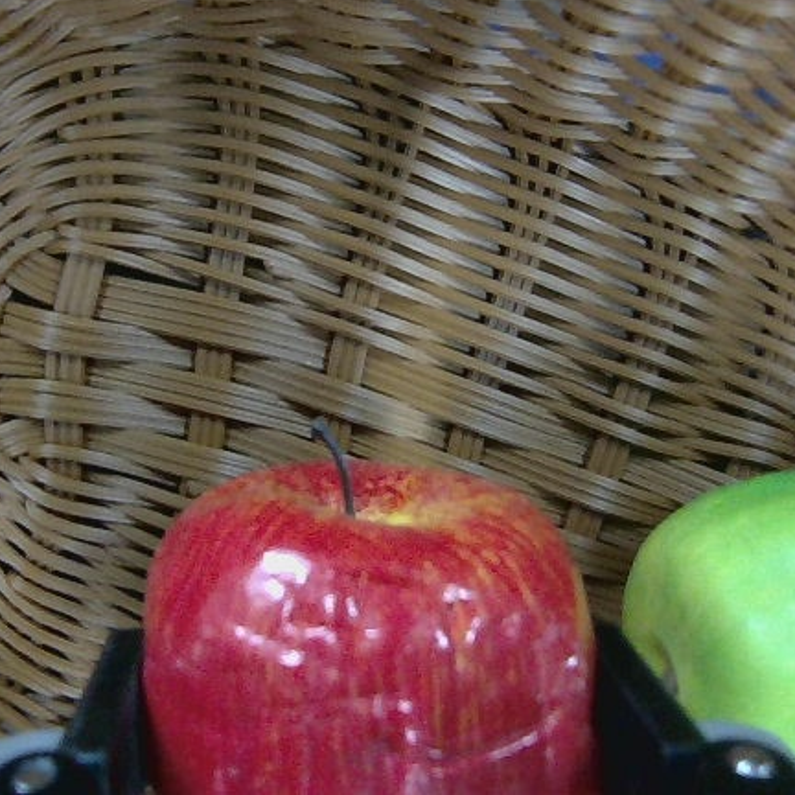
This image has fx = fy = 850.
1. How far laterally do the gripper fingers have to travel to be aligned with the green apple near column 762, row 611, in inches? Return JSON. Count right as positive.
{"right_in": 2.8}
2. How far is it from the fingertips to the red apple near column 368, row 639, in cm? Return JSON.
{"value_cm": 4.7}
